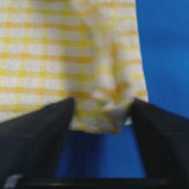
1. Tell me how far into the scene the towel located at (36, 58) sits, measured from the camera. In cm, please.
It's about 18.4 centimeters away.
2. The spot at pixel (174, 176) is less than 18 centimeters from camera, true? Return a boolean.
true
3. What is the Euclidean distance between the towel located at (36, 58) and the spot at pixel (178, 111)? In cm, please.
I'd say 11.5 centimeters.
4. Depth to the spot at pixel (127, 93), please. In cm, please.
15.2 centimeters from the camera.
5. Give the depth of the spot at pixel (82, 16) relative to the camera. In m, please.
It's 0.195 meters away.
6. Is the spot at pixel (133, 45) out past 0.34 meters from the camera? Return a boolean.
false
